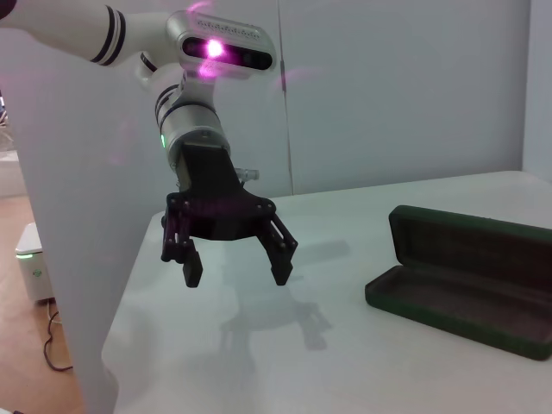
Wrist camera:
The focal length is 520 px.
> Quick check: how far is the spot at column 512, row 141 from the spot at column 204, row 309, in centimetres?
My estimate is 63.5 cm.
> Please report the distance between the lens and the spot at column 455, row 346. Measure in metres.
It's roughly 0.433 m from the lens.
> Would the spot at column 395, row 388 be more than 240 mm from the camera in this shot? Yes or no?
Yes.
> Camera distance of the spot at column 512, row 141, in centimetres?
88.6 cm from the camera.
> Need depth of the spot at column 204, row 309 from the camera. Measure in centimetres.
50.6 cm.
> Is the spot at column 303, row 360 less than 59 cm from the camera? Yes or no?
Yes.
